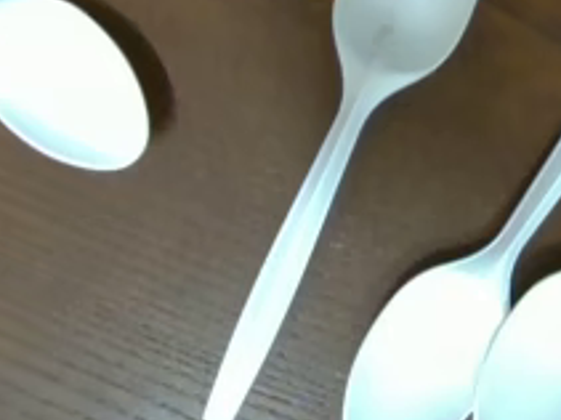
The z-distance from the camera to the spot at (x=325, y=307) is 25 cm.
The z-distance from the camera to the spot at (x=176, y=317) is 26 cm.
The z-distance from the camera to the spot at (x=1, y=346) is 26 cm.
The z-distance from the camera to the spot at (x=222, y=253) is 25 cm.
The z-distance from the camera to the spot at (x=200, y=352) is 25 cm.
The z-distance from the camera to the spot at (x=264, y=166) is 25 cm.
